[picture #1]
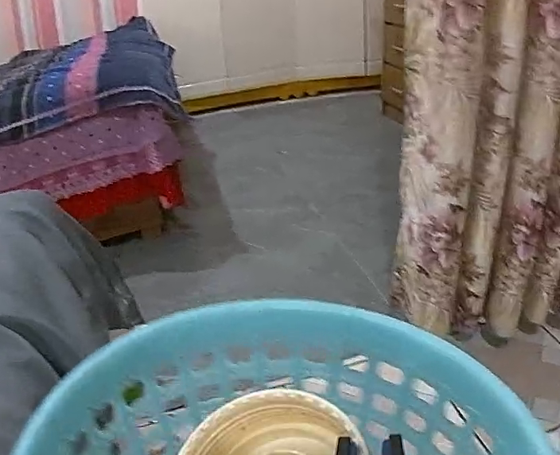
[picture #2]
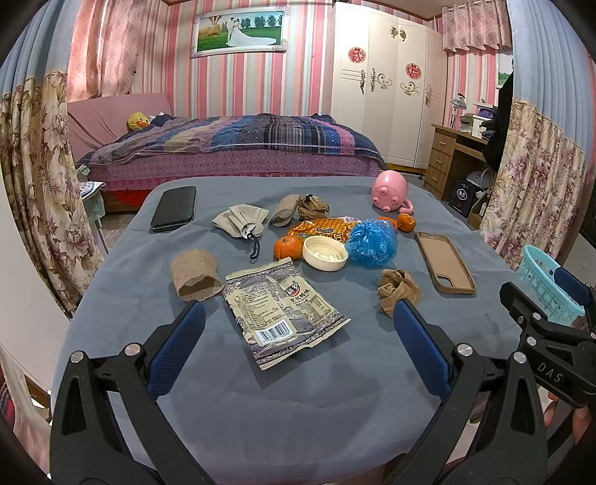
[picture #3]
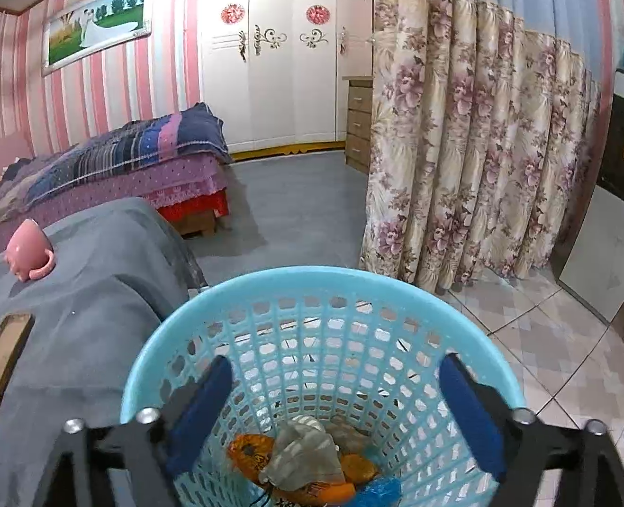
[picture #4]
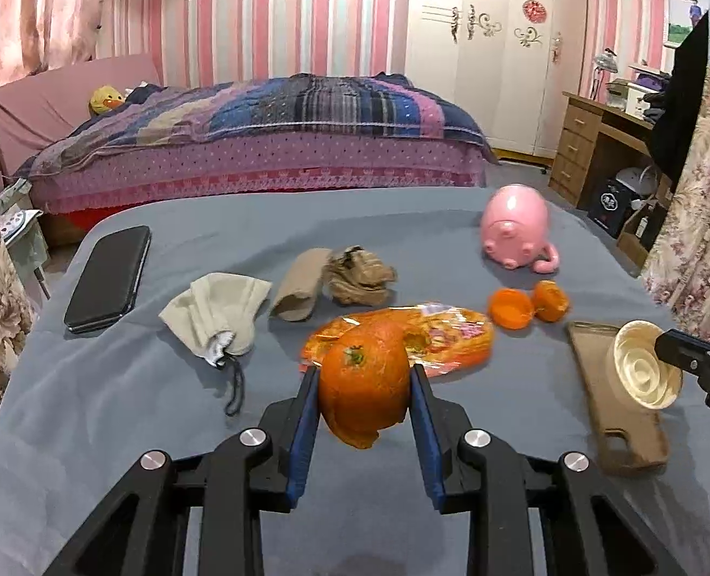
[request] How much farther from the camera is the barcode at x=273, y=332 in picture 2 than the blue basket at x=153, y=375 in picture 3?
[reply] 0.05 m
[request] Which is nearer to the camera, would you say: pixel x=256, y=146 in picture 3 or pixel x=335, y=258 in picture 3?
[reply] pixel x=335, y=258 in picture 3
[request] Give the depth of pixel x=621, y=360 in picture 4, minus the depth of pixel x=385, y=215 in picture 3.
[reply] -0.57 m
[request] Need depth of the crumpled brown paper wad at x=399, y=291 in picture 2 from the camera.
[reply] 0.22 m
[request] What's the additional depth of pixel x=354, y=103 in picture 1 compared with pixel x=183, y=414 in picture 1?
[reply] 2.26 m
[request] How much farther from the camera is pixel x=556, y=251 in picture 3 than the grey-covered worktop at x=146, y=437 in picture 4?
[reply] 0.98 m
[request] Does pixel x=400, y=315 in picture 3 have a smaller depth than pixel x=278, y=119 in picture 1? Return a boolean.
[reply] true
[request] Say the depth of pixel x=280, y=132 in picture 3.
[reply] 2.52 m
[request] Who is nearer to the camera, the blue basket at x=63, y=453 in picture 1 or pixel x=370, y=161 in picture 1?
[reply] the blue basket at x=63, y=453 in picture 1
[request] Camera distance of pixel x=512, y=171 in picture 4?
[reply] 2.24 m
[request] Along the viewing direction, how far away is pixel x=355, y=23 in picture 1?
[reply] 2.64 m
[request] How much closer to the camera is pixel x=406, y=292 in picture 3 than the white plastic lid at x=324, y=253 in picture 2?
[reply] 0.07 m
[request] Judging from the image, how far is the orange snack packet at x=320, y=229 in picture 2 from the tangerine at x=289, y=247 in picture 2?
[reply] 0.08 m
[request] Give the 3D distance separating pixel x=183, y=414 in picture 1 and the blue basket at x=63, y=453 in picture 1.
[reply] 0.09 m
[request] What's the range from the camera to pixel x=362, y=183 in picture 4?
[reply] 1.19 m
